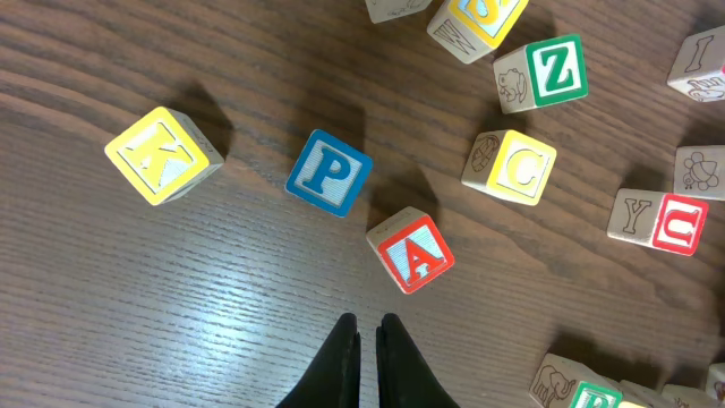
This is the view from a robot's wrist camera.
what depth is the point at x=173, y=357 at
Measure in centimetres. Around 19 centimetres.
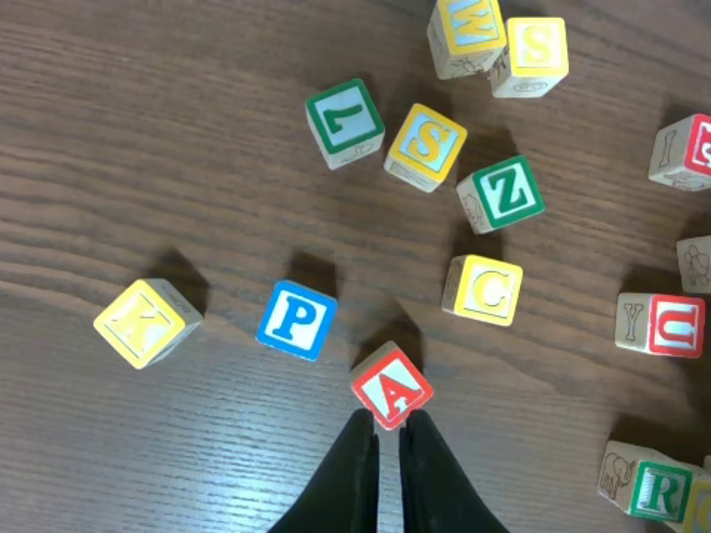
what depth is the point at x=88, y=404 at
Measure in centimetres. Around 25 centimetres.
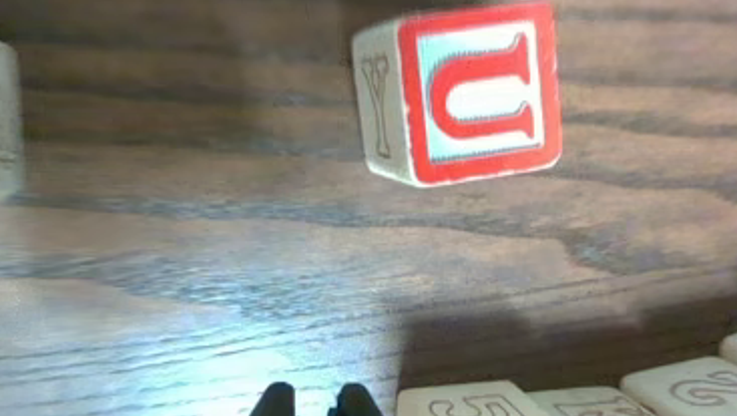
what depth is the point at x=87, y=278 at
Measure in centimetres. Around 13 centimetres.
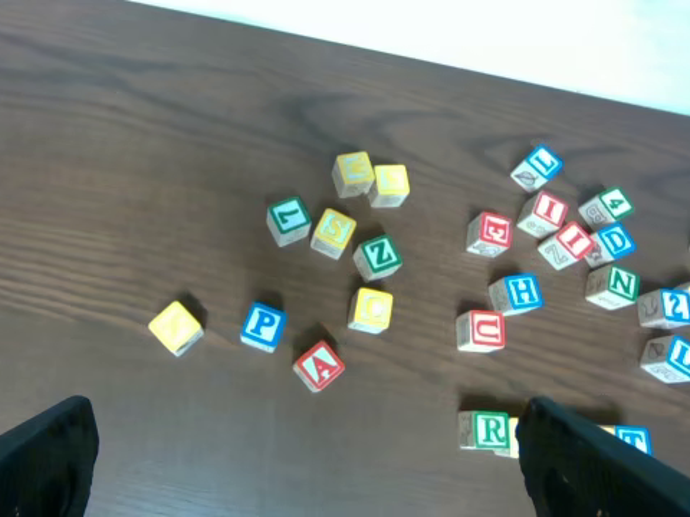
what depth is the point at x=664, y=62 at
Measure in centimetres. Around 51 centimetres.
